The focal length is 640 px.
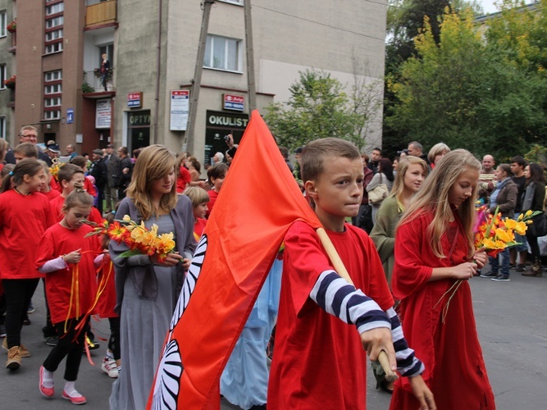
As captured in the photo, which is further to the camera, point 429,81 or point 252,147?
point 429,81

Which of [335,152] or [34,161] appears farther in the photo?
[34,161]

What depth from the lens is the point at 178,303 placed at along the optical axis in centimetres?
322

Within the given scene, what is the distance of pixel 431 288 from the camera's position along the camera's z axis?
12.0 ft

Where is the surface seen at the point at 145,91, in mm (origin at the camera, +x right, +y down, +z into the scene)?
(-5164, -4585, 25678)

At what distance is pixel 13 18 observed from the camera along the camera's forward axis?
34.4 m

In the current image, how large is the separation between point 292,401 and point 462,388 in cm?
137

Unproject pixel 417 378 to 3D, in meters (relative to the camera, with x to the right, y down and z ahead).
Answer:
(0.52, 0.62, 2.28)

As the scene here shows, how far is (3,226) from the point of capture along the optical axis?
6.36 m

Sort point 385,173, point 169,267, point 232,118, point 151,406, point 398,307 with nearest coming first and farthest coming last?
point 151,406
point 169,267
point 398,307
point 385,173
point 232,118

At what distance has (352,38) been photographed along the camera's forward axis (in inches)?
1216

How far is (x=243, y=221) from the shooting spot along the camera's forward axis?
111 inches

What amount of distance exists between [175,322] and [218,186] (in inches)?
168

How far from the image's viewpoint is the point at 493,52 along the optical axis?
86.7ft

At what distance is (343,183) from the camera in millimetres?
2771

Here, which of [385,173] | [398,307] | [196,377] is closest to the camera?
[196,377]

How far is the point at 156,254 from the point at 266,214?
1721 millimetres

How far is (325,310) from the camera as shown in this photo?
91.5 inches

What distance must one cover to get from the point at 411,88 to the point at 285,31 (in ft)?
20.0

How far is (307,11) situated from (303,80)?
4739 mm

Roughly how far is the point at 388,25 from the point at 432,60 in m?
18.2

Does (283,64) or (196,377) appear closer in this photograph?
(196,377)

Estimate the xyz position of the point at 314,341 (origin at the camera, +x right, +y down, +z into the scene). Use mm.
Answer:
(171, 569, 2645)
